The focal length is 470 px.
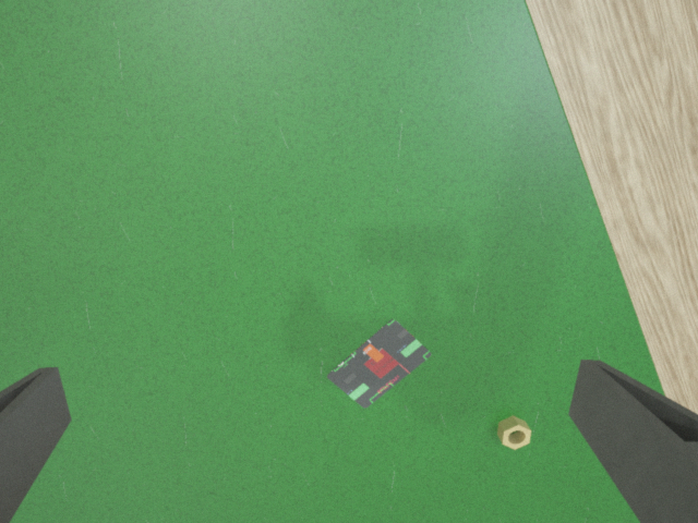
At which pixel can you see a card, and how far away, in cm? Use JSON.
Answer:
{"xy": [378, 364], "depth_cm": 44.4}

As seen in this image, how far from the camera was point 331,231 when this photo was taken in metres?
0.395

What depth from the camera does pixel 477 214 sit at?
15.76 inches

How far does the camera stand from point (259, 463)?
477 mm

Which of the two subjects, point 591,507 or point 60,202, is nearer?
point 60,202

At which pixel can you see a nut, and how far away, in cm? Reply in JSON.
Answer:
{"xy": [516, 437], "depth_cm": 48.1}

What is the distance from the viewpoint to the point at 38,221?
370 mm

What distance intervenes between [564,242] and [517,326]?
0.084 meters

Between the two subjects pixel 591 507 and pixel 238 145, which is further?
pixel 591 507

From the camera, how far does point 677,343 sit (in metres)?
1.268

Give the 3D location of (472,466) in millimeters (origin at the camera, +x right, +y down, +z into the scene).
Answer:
(125, 211, 498)

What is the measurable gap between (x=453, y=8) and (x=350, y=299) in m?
0.238

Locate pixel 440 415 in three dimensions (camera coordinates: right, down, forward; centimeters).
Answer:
(8.8, 15.1, 47.2)

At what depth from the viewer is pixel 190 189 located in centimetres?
37.2

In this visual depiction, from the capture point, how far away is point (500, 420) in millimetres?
479

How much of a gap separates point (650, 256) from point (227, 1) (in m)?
1.167

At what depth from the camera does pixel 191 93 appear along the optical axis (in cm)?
34.6

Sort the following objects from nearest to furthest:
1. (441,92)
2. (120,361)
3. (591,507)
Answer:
1. (441,92)
2. (120,361)
3. (591,507)

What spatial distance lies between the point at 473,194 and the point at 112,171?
0.958ft
